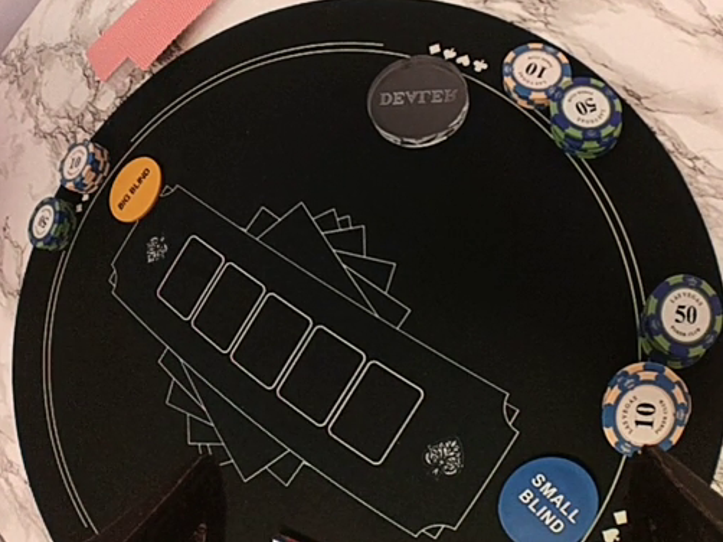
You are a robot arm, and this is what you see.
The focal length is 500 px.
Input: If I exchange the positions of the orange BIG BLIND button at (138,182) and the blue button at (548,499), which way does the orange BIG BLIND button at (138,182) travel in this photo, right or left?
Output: right
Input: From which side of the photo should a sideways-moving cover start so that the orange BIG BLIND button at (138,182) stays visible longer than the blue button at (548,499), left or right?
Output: right
